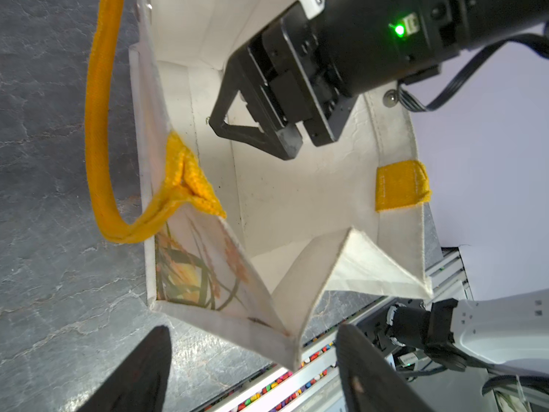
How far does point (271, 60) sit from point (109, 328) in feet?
0.976

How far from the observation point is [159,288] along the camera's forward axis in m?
0.271

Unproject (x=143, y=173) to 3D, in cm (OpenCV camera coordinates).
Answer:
(-16.6, -3.8, 29.6)

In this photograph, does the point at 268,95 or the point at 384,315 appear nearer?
the point at 268,95

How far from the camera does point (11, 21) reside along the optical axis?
0.795 feet

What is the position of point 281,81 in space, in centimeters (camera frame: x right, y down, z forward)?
(0.3, -6.2, 13.1)

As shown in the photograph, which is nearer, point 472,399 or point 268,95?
point 268,95

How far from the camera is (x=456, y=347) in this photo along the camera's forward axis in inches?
14.82

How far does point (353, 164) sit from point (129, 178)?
259 millimetres

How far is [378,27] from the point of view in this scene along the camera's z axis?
112mm

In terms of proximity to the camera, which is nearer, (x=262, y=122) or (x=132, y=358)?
(x=132, y=358)

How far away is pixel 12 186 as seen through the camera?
0.227 metres

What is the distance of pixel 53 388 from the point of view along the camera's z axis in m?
0.226

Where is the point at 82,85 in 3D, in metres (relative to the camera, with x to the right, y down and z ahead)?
(-0.233, -0.137, 0.273)

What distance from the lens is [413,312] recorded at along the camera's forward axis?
1.483 ft

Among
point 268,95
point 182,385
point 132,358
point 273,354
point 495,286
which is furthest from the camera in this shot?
point 495,286

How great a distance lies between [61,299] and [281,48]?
0.301 m

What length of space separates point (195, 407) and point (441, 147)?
2.420 feet

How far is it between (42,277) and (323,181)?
306mm

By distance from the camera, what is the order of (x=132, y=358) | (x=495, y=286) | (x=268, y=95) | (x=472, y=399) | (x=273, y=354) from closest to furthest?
(x=132, y=358) < (x=273, y=354) < (x=268, y=95) < (x=472, y=399) < (x=495, y=286)

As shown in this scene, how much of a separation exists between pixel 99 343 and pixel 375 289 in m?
0.281

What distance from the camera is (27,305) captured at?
0.222 meters

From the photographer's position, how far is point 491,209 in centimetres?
64.5
